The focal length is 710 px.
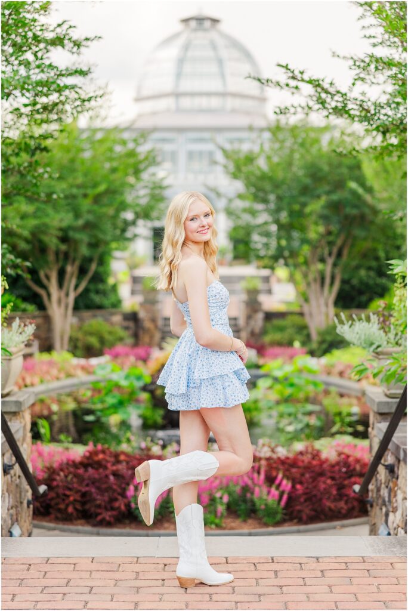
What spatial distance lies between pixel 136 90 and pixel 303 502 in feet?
154

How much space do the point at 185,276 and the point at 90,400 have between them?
7.94 meters

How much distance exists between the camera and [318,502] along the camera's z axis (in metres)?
6.09

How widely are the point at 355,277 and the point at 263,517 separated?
38.5ft

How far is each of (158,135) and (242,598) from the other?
41412 millimetres

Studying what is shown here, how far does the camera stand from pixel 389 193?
43.4 feet

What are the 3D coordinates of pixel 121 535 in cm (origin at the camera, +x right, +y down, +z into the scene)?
(-67, 188, 576)

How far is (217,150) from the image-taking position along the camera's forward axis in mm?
43156

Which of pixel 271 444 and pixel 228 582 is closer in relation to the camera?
pixel 228 582

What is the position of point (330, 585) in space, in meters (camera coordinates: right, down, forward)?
(0.63, 1.40, 3.54)

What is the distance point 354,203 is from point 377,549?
1199cm

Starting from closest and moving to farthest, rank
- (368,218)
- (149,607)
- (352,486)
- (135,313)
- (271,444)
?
(149,607), (352,486), (271,444), (368,218), (135,313)

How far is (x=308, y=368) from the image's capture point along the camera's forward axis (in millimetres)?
11039

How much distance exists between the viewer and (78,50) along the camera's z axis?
5555mm

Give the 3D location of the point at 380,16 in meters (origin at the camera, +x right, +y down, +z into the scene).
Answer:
(1.19, -1.95, 4.76)

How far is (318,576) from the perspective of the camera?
365cm

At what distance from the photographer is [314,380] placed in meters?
10.6

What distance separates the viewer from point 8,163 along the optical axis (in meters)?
6.09

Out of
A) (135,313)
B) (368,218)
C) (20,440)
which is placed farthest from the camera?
(135,313)

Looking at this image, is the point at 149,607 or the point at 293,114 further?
the point at 293,114

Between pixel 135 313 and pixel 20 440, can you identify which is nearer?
pixel 20 440

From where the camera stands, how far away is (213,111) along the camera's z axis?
45656mm

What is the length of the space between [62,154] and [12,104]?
8.57 m
